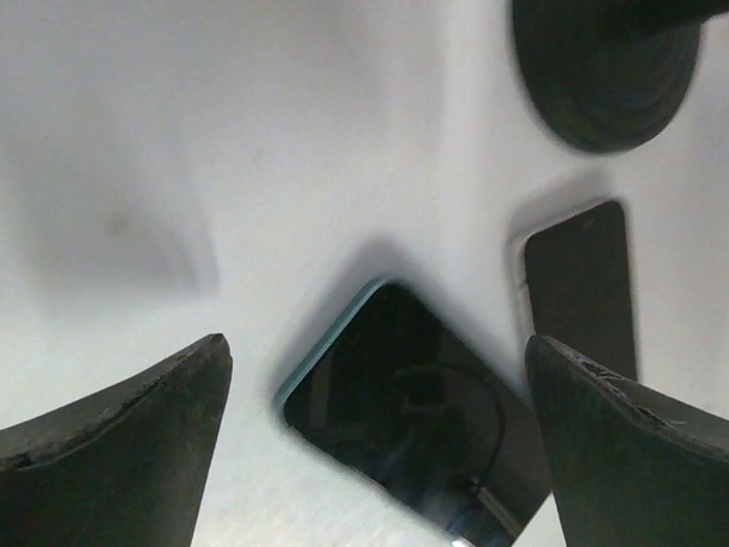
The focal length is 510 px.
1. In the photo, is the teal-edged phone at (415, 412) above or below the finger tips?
The teal-edged phone at (415, 412) appears below the finger tips in the photo.
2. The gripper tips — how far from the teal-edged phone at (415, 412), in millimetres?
Estimated at 65 mm.
